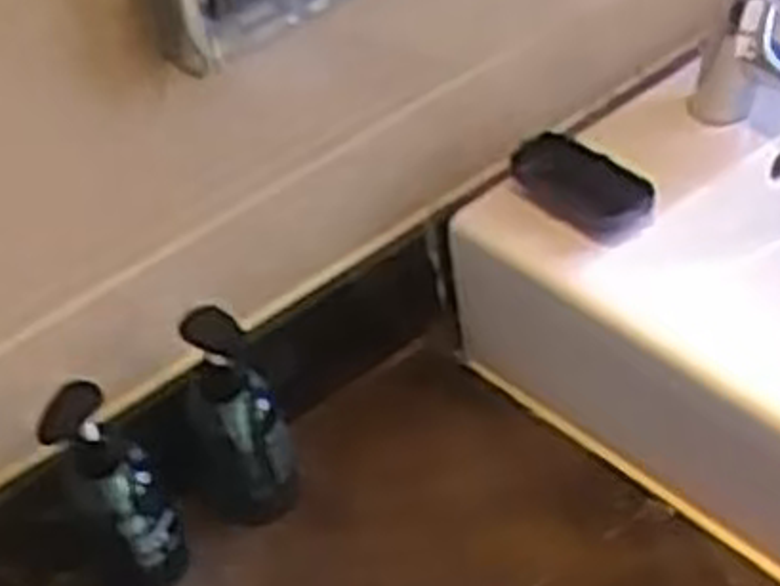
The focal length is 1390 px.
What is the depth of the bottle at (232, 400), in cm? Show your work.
Endpoints: (210, 304), (262, 522)
Actual span ≈ 15.6 cm
Apparent span = √((262 - 210)² + (522 - 304)²) = 224 px
Depth = focal length × actual span / apparent span = 1390 × 15.6 / 224 = 96.8 cm
